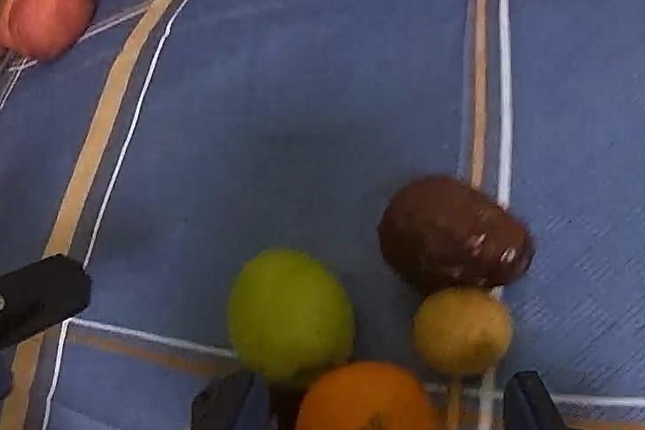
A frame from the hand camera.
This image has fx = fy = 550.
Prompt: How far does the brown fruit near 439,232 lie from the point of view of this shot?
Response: The camera is 14.9 cm from the brown fruit near 439,232.

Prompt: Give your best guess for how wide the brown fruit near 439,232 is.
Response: I'd put it at 4.2 cm.

